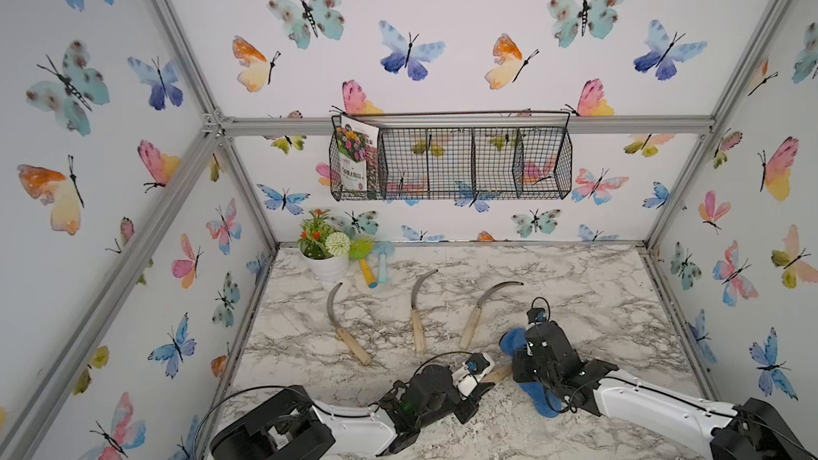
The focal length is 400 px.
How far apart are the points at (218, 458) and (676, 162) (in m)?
1.162
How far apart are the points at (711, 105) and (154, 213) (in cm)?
121.1
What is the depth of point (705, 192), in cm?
102.1
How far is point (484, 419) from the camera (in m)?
0.891
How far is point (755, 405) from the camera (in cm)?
46.4
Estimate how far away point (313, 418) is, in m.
0.497
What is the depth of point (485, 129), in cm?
94.6
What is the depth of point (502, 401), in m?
0.919
